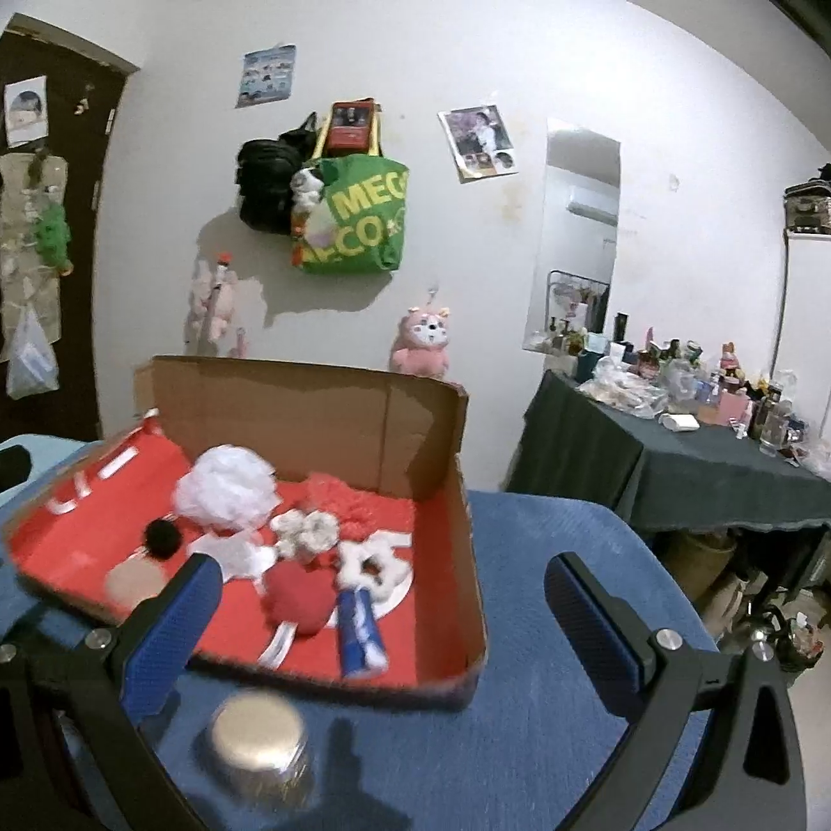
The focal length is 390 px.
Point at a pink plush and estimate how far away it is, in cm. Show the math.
Position in the image: (424, 342)
Endpoints: (398, 335), (448, 343)
Span in the image = √((448 - 398)² + (343 - 335)²) = 51 px
True span ≈ 16.5 cm
Depth = focal length × true span / span in the image = 390 × 16.5 / 51 = 126.2 cm
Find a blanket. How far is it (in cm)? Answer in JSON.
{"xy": [540, 734], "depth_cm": 18.3}
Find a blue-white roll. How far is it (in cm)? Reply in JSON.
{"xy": [361, 629], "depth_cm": 24.3}
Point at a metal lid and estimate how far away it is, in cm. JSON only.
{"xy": [260, 748], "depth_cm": 11.2}
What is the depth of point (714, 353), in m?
1.150
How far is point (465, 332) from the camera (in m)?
1.249
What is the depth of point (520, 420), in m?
1.355
